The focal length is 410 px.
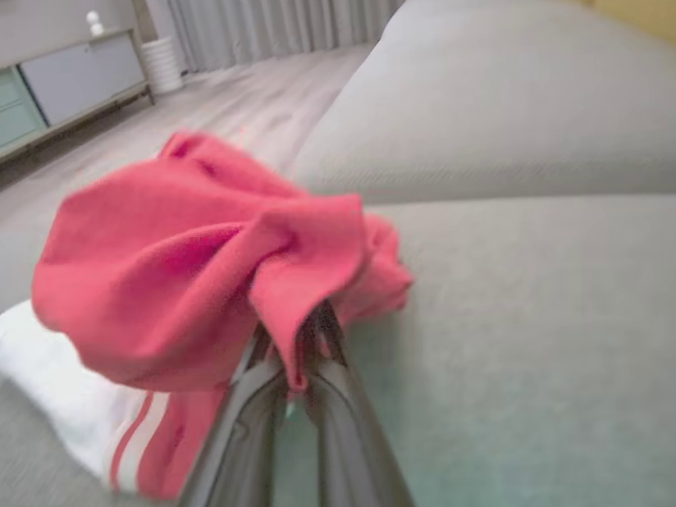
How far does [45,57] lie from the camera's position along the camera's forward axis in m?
1.942

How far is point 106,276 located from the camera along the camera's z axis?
4.83 inches

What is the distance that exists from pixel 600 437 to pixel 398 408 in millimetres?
69

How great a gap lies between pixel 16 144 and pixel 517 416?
239.1 cm

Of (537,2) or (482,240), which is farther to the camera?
(537,2)

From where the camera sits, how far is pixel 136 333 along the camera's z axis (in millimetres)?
112

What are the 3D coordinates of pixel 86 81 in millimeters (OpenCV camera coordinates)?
(-1442, -993, 2206)

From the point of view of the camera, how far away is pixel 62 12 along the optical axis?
239.3 centimetres

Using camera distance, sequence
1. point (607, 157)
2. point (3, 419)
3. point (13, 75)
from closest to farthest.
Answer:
point (3, 419), point (607, 157), point (13, 75)

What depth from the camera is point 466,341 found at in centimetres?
18.7

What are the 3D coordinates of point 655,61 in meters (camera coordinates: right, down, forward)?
(0.425, -0.258, 0.586)

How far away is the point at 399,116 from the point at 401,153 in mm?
83

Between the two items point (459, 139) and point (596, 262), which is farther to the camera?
point (459, 139)

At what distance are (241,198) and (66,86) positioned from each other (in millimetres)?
2556

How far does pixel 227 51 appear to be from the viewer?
139.21 inches

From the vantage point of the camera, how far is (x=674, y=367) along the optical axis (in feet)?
0.543

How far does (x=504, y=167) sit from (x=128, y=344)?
417 mm

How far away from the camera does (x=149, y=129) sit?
222.5cm

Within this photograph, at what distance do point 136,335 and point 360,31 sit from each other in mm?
3625

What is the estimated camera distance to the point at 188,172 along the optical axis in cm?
17.1

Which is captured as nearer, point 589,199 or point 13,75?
point 589,199

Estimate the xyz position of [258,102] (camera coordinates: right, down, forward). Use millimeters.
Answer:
(-449, -838, 2259)

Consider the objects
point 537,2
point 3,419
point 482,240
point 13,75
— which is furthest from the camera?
point 13,75
